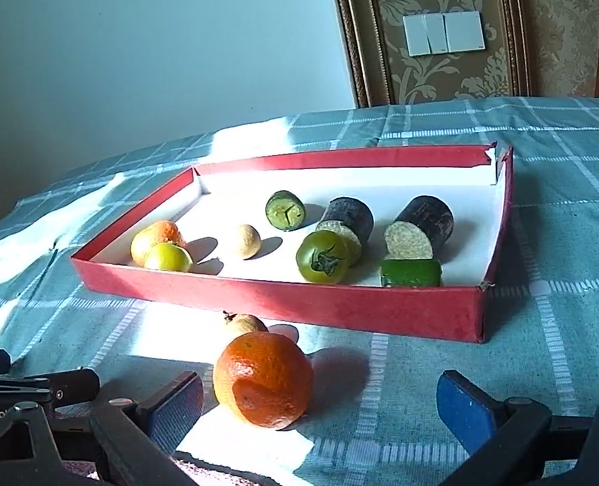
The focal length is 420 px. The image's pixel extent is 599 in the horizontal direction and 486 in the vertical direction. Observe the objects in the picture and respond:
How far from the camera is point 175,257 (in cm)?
29.0

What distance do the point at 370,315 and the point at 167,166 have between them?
485mm

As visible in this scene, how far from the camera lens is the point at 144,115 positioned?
951 mm

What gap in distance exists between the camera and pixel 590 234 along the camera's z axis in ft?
0.815

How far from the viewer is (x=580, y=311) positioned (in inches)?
7.68

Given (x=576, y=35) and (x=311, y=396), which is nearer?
(x=311, y=396)

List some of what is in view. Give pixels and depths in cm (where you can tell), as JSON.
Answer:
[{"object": "tan longan", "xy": [244, 321]}, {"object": "red tray", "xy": [325, 297], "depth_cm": 21.5}, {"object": "green tomato", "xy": [324, 257], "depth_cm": 24.6}]

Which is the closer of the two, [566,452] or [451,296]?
[566,452]

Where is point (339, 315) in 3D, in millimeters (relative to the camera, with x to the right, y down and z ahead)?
(21, 37, 220)

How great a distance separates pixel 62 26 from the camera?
2.778 ft

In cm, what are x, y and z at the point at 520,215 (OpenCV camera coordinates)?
(16.2, -2.2, 29.0)

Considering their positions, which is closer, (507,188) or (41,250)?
(507,188)

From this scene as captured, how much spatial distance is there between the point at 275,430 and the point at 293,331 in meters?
0.068

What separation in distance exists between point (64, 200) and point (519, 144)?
2.188 ft

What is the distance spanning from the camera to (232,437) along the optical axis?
181 mm

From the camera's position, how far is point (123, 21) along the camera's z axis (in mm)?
845

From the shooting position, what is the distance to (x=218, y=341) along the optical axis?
0.806 feet

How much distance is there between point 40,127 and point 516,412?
1196 millimetres
